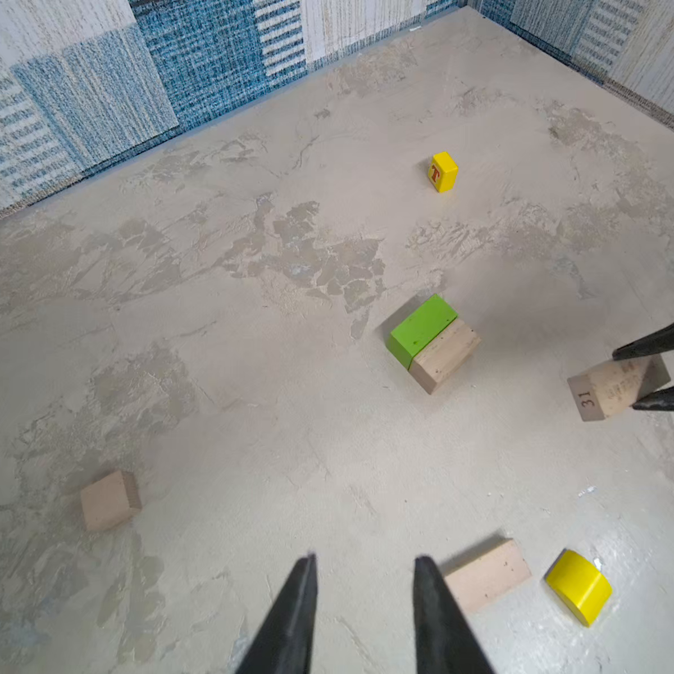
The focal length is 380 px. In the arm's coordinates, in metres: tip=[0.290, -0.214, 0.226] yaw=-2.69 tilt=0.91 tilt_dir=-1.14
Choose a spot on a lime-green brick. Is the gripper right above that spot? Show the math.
Lime-green brick: at (434, 314)
Spot straight below the gripper: (358, 525)
Error right in the image ≈ 0.069 m
Error up in the image ≈ 0.161 m
Image right, in the arm's axes = (cos(yaw), sin(yaw)) = (cos(-2.69), sin(-2.69)) = (-0.900, -0.436)
Image up, in the arm's axes = (-sin(yaw), cos(yaw)) = (0.436, -0.900)
Move = error right × image right + error up × image up = 0.069 × (-0.900, -0.436) + 0.161 × (0.436, -0.900) = (0.008, -0.175) m
New position = tip + move = (0.290, -0.214) + (0.008, -0.175) = (0.298, -0.389) m
Length of the move = √(0.008² + (-0.175)²) = 0.175 m
Lined up (within 0.02 m)? 0.175 ≥ 0.02, so no
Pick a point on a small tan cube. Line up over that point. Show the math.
Small tan cube: at (108, 499)
Spot straight below the gripper: (358, 525)
Error right in the image ≈ -0.181 m
Error up in the image ≈ 0.018 m
Image right, in the arm's axes = (cos(yaw), sin(yaw)) = (cos(-2.69), sin(-2.69)) = (-0.900, -0.436)
Image up, in the arm's axes = (-sin(yaw), cos(yaw)) = (0.436, -0.900)
Move = error right × image right + error up × image up = -0.181 × (-0.900, -0.436) + 0.018 × (0.436, -0.900) = (0.171, 0.063) m
New position = tip + move = (0.290, -0.214) + (0.171, 0.063) = (0.461, -0.151) m
Length of the move = √(0.171² + 0.063²) = 0.182 m
Lined up before the move (within 0.02 m)? 0.182 ≥ 0.02, so no
